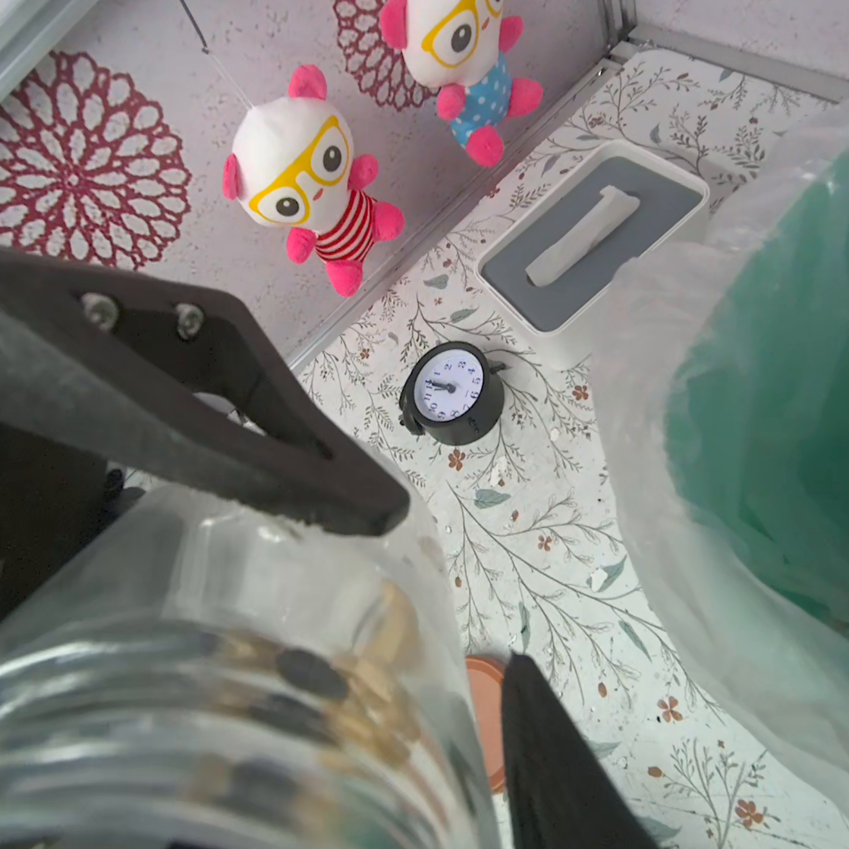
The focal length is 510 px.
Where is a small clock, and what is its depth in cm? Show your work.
Position in the image: (451, 400)
Opposite edges: (439, 441), (468, 344)
Size in pixels = √((468 - 439)² + (441 - 344)²) = 101 px
Real size ≈ 9.1 cm
Depth = focal length · real size / size in pixels = 510 · 9.1 / 101 = 46.0 cm
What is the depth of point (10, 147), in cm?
45.2
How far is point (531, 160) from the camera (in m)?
0.606
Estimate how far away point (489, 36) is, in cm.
50.7
